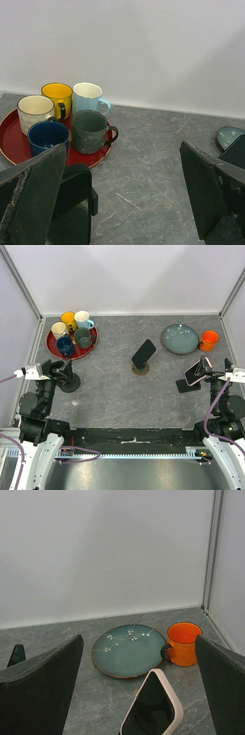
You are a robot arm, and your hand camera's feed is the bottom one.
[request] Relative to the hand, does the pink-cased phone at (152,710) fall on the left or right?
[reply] right
